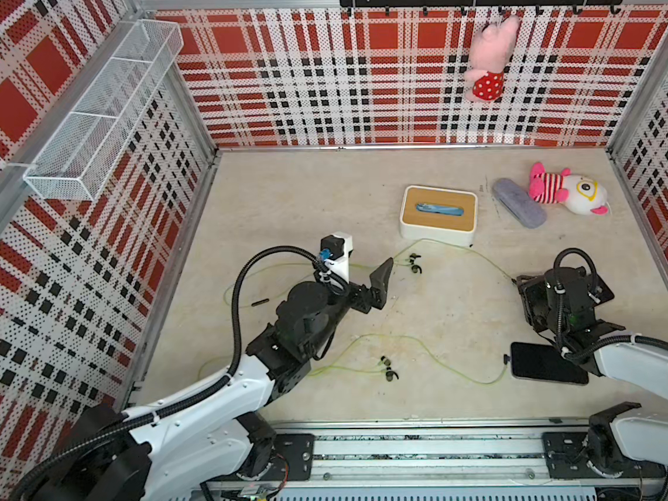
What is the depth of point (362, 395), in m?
0.819
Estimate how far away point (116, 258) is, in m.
0.872
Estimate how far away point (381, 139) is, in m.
1.275
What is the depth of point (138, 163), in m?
0.947
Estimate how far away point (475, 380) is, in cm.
83.8
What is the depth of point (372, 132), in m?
1.267
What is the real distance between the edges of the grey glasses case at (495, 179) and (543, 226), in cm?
17.3
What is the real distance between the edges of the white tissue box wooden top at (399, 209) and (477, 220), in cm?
18.6
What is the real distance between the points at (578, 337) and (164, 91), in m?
1.048
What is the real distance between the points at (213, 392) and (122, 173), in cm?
58.1
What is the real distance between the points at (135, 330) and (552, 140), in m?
1.172
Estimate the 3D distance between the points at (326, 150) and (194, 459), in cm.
88.3
